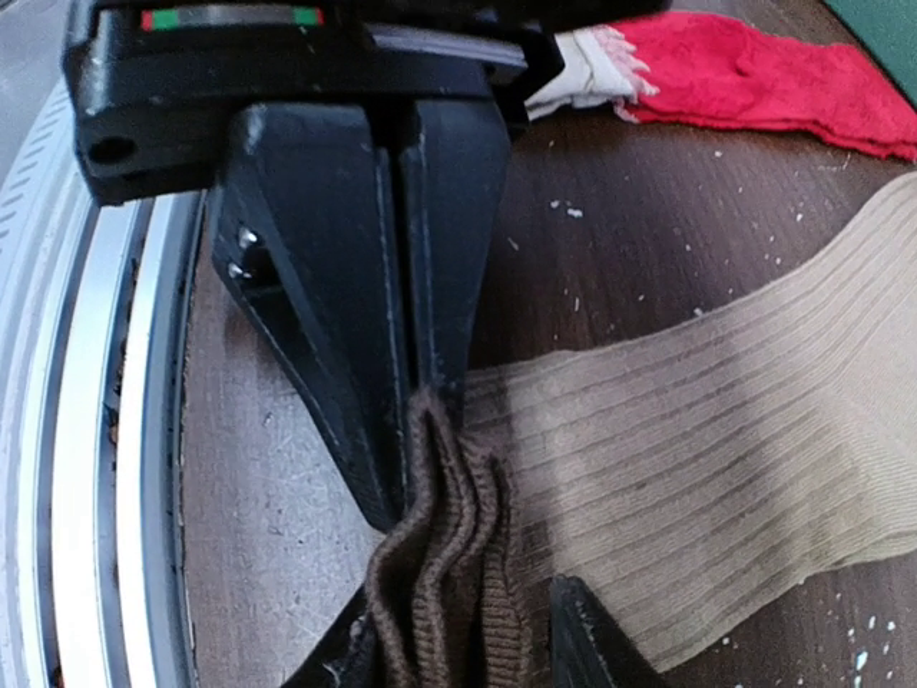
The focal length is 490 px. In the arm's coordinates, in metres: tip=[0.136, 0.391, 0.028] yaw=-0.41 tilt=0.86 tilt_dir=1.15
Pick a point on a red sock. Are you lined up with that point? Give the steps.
Red sock: pixel (724, 75)
Spot straight below the gripper: (472, 602)
Offset right in the picture ~ 0.112 m
Offset up in the picture ~ 0.182 m
Picture right, in the arm's axes = (cos(yaw), sin(yaw)) = (cos(-0.41), sin(-0.41)) = (0.917, -0.399)
Picture up, in the arm's axes = (-sin(yaw), cos(yaw)) = (0.399, 0.917)
Move = offset right * picture right + offset up * picture up = 0.112 * (0.917, -0.399) + 0.182 * (0.399, 0.917) = (0.175, 0.122) m
Goal = tip + move = (0.136, 0.391) + (0.175, 0.122) = (0.311, 0.513) m
Distance to move = sqrt(0.175**2 + 0.122**2) = 0.213 m
Lined up (within 0.02 m)? 0.213 >= 0.02, so no
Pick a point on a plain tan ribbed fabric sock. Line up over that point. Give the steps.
Plain tan ribbed fabric sock: pixel (708, 462)
Spot straight below the gripper: (472, 602)
Offset right in the picture ~ 0.063 m
Offset up in the picture ~ 0.030 m
Picture right, in the arm's axes = (cos(yaw), sin(yaw)) = (cos(-0.41), sin(-0.41)) = (0.917, -0.399)
Picture up, in the arm's axes = (-sin(yaw), cos(yaw)) = (0.399, 0.917)
Move = offset right * picture right + offset up * picture up = 0.063 * (0.917, -0.399) + 0.030 * (0.399, 0.917) = (0.070, 0.002) m
Goal = tip + move = (0.136, 0.391) + (0.070, 0.002) = (0.206, 0.393) m
Distance to move = sqrt(0.070**2 + 0.002**2) = 0.070 m
Lined up before moving (within 0.02 m)? 0.070 >= 0.02, so no
